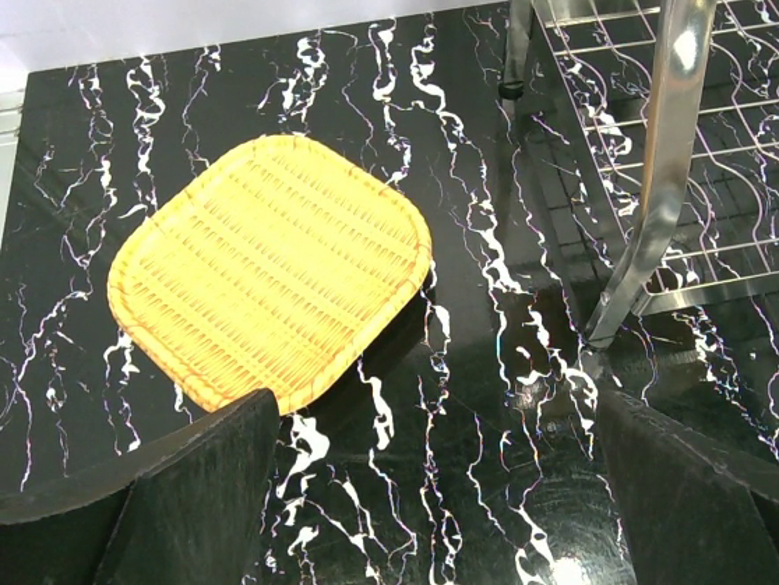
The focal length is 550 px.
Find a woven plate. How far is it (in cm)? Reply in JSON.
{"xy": [261, 279], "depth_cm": 40.2}
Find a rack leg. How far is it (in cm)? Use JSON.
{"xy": [656, 200], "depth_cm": 26.1}
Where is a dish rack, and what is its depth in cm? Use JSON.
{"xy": [728, 126], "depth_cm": 47.9}
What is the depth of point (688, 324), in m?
0.404
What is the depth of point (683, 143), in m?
0.245
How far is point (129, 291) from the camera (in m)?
0.386
